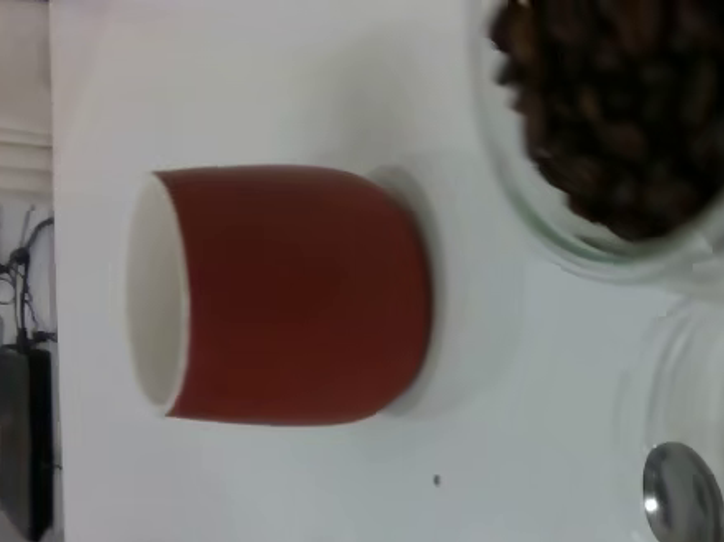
Looking at the picture, what's the actual width of the red cup?

4.4in

Determine whether the red cup or the spoon is closer to the camera.

The spoon

